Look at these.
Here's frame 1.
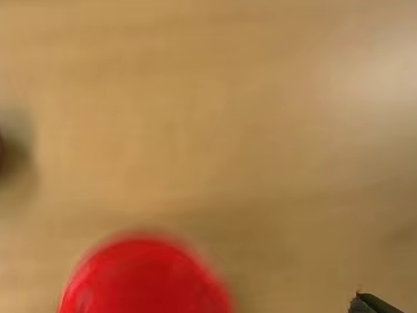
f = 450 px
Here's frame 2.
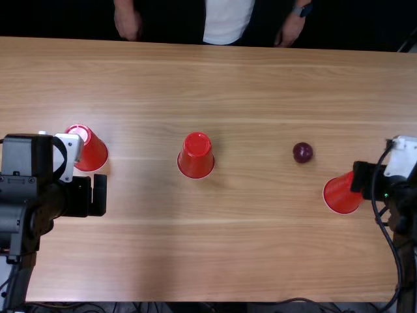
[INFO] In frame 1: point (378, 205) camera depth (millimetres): 309
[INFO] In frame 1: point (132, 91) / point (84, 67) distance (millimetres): 39
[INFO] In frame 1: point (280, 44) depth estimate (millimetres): 336
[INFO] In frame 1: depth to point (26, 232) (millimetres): 266
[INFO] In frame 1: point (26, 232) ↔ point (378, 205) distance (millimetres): 228
